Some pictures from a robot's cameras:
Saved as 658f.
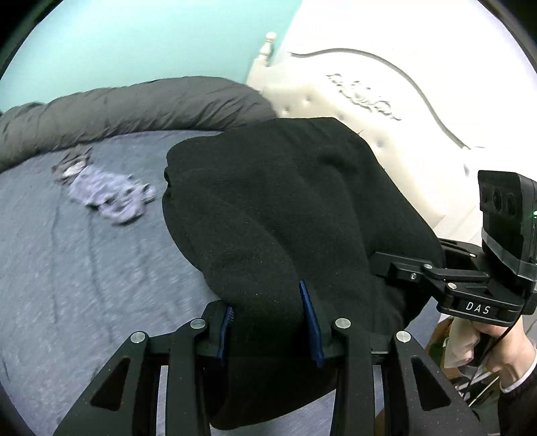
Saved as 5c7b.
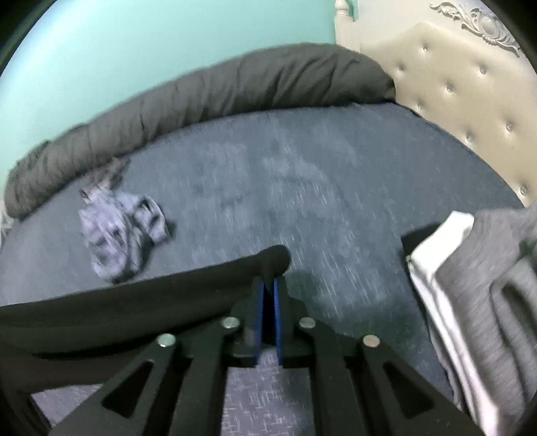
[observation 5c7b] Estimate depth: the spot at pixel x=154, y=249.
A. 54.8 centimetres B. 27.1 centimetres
B

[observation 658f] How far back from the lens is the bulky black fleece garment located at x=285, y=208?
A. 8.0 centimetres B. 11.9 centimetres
B

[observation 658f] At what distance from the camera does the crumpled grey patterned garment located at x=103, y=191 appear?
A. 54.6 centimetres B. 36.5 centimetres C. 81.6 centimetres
B

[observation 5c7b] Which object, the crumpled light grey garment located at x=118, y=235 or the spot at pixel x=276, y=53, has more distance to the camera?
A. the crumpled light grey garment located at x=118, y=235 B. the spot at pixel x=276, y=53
B

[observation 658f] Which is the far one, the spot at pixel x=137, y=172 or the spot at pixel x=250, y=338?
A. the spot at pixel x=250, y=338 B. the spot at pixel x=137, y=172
B

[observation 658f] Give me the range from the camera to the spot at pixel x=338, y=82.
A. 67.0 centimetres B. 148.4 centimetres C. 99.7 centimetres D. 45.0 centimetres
A

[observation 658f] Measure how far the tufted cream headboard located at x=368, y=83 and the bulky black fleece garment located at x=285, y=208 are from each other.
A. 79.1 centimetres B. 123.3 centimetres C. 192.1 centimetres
A

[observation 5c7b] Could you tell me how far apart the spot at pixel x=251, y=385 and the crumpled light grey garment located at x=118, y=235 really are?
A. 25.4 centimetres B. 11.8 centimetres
A

